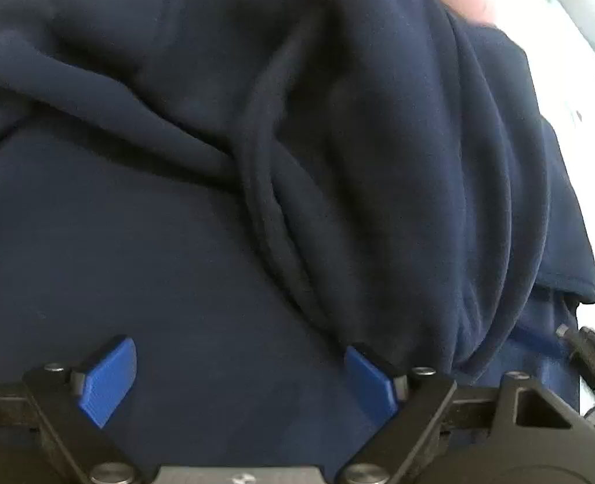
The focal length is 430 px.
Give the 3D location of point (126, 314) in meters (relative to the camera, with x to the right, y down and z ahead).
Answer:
(-0.062, 0.027, 0.145)

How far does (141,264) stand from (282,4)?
0.448 feet

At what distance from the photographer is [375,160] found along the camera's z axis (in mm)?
172

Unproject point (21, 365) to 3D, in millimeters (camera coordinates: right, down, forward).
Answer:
(-93, 43, 120)

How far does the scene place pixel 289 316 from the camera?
0.183 m

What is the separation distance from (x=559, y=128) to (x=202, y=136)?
544 millimetres

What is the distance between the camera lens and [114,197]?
15.3 centimetres

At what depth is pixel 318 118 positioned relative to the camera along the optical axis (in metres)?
0.183

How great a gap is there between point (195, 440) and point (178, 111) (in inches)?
5.09

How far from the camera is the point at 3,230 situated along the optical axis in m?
0.126

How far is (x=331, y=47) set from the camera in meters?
0.184

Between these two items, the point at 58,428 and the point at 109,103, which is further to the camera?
the point at 109,103

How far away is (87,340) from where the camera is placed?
5.35 inches

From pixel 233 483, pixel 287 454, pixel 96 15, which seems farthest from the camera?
pixel 287 454

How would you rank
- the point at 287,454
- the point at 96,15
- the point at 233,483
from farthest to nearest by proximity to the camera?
the point at 287,454
the point at 96,15
the point at 233,483

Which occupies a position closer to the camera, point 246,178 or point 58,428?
point 58,428

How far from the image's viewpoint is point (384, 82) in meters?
0.167

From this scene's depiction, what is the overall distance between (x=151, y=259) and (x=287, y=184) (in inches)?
2.45

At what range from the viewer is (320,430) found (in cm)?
17.9

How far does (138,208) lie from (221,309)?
0.169 feet

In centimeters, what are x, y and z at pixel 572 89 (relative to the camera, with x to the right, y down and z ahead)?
(51.4, -27.2, 63.2)

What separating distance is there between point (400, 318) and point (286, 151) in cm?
8.4

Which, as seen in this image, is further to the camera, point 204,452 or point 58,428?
point 204,452
